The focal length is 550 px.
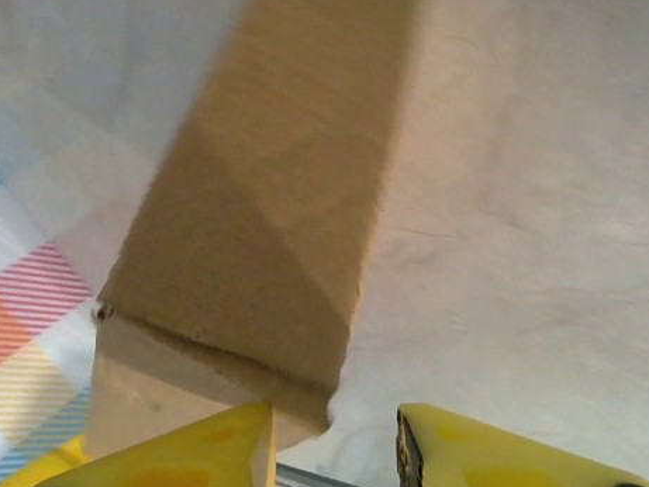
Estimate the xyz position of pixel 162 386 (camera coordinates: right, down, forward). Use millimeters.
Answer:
(-30, 27, 105)

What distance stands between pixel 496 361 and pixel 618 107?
0.14 meters

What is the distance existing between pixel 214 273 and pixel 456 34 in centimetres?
12.2

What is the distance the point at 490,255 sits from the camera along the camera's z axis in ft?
0.73

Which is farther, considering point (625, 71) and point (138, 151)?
point (138, 151)

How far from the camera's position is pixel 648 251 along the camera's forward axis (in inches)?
6.97

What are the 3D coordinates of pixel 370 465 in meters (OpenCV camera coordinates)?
(0.036, 0.169, 0.428)

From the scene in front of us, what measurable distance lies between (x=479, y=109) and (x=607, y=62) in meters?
0.04

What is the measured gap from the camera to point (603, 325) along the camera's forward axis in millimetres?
207

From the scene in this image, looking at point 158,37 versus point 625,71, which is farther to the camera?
point 158,37

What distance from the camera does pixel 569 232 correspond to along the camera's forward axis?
0.630ft

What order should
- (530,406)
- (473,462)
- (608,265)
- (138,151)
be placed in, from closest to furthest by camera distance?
(473,462)
(608,265)
(530,406)
(138,151)

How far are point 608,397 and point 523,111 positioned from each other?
0.422ft

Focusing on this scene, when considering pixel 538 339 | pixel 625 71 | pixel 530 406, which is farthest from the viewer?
pixel 530 406

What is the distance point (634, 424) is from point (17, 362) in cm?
65.5

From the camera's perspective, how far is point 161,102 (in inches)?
12.22

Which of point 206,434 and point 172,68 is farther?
point 172,68

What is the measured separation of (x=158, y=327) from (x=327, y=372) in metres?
0.03

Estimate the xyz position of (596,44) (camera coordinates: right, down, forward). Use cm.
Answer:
(7.5, -5.5, 15.0)

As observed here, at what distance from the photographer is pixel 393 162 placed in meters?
0.23

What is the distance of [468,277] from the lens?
23.8 cm

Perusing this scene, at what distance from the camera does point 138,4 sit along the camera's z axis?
270mm

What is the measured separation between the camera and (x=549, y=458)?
0.235 ft
